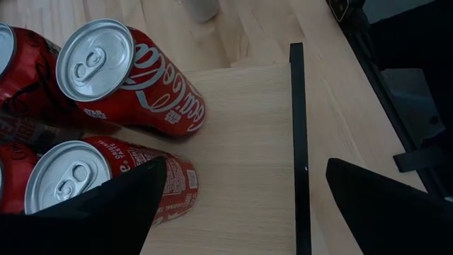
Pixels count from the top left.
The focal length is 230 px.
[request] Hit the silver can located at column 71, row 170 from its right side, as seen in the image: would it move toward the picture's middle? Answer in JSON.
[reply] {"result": "no"}
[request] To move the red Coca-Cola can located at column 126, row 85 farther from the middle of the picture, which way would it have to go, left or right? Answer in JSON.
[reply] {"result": "left"}
